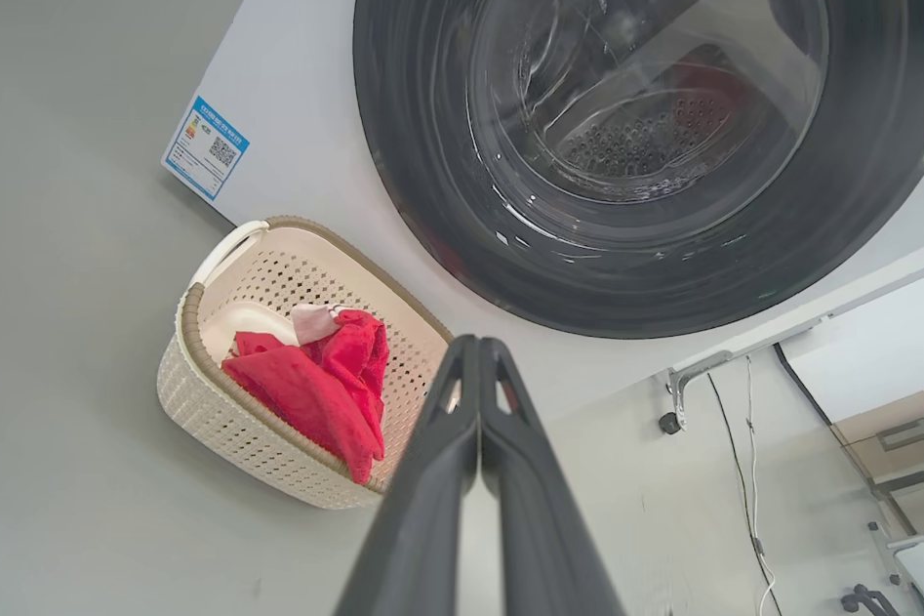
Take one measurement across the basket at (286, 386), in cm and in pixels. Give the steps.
Physical size ≈ 23.1 cm
Endpoints: (245, 470), (355, 249)
Apparent size = √((355 − 245)² + (470 − 249)²) = 247 px
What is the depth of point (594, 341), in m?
0.55
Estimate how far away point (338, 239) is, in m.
0.50
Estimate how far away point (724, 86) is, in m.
0.41
